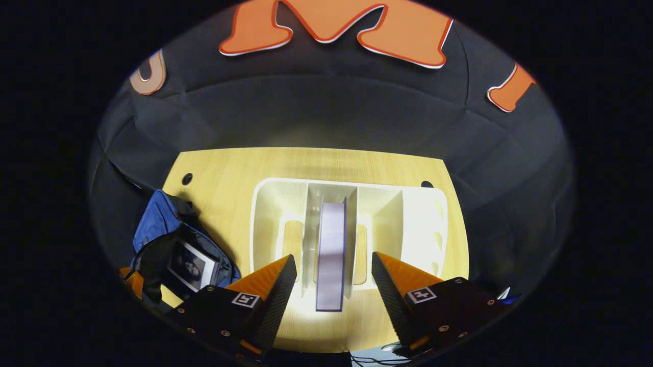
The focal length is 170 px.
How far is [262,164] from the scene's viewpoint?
497 millimetres

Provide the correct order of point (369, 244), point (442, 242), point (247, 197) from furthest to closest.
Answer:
point (247, 197)
point (369, 244)
point (442, 242)

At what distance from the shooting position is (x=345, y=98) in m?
0.283

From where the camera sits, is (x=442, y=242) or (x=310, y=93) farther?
(x=310, y=93)

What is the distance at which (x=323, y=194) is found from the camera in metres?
0.292

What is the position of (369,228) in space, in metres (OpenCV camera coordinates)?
(0.106, 0.116, 0.395)

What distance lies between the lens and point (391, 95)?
0.840 ft

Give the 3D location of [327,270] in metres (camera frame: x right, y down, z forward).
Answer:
(0.000, 0.097, 0.150)

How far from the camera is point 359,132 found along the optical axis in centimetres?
41.6

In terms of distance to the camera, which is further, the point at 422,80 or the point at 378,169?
the point at 378,169

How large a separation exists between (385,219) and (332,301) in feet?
0.765

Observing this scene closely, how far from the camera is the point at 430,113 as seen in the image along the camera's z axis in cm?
28.3

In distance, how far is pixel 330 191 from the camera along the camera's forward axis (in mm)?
283

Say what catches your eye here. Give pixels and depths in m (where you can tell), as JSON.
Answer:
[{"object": "open schoolbag", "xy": [168, 224]}, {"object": "white bookshelf", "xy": [418, 214], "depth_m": 0.252}, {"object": "pale wooden table", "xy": [224, 168], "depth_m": 0.482}]

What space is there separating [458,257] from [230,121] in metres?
0.837

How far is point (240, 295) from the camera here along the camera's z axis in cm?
6.7

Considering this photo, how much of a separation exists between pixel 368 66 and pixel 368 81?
0.038m

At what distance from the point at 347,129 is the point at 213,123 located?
38.0 cm
